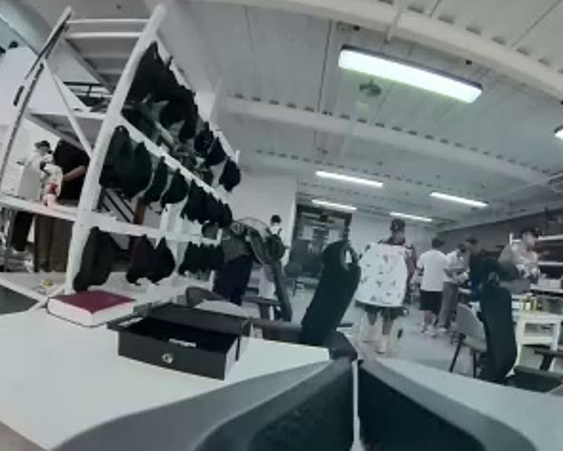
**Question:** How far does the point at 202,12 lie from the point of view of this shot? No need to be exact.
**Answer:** 7 ft

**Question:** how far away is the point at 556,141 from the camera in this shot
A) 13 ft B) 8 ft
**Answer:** B

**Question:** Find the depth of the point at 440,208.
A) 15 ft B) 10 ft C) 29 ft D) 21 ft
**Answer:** A

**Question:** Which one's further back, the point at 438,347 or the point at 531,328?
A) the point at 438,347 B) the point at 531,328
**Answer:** A

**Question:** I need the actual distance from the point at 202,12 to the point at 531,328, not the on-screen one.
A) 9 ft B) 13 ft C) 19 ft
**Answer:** B

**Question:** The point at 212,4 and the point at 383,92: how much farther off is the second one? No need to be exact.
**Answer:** 2 ft

